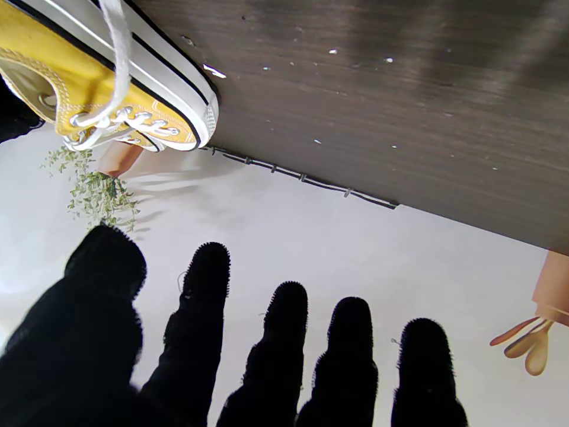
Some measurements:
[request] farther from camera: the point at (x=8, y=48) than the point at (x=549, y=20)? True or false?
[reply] true
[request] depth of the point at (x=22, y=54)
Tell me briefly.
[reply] About 138 mm from the camera.
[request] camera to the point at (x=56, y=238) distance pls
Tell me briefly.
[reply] 583 mm or so.
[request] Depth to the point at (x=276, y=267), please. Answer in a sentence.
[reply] It's 487 mm away.
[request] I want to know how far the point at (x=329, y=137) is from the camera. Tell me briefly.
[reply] 292 mm.
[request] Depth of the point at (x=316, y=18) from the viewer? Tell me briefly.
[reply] 135 mm.
